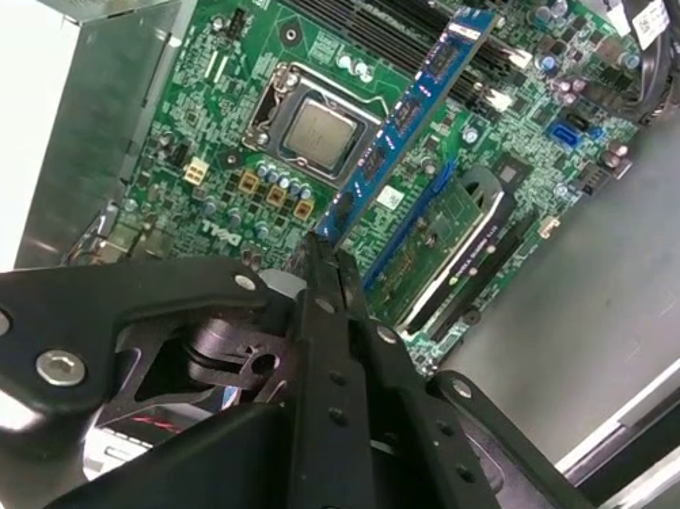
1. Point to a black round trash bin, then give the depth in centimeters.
I don't see the black round trash bin anywhere in the frame.
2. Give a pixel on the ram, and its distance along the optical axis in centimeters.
(x=401, y=120), 17.5 cm
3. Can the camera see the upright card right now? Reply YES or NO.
YES
